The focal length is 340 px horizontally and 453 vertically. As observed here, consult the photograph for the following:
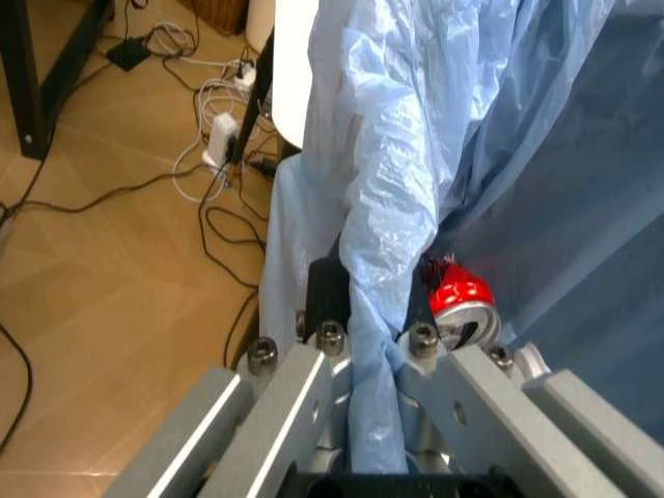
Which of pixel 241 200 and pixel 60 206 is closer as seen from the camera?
pixel 60 206

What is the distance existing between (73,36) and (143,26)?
0.338 meters

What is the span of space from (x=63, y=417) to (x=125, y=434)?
0.427ft

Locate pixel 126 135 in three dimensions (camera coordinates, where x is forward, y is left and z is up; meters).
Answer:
(1.182, 0.725, 0.315)

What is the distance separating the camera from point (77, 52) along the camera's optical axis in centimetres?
120.1

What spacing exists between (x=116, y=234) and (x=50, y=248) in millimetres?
157

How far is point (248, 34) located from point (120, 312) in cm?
132.8

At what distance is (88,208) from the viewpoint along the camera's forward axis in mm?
1000

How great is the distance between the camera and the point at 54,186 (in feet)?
3.242

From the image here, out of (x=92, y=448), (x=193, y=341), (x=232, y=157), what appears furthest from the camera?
(x=232, y=157)

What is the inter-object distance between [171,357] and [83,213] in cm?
43.6

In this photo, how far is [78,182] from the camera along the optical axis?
40.39 inches

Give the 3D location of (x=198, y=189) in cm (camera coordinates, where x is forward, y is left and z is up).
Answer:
(120.7, 47.4, 17.3)

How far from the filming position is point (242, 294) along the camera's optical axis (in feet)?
3.558

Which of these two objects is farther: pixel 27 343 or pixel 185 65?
pixel 185 65

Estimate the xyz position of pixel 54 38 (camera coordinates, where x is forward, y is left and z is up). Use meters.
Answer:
(1.256, 1.044, 0.610)

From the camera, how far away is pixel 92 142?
43.86 inches

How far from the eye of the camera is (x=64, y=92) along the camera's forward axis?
1125mm

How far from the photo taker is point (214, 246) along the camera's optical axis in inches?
44.25

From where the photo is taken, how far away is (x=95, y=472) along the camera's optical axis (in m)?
0.731

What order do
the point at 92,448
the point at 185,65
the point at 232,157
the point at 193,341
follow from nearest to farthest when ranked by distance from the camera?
the point at 92,448 → the point at 193,341 → the point at 232,157 → the point at 185,65

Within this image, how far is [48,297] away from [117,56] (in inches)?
33.30

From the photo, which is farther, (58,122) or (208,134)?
(208,134)
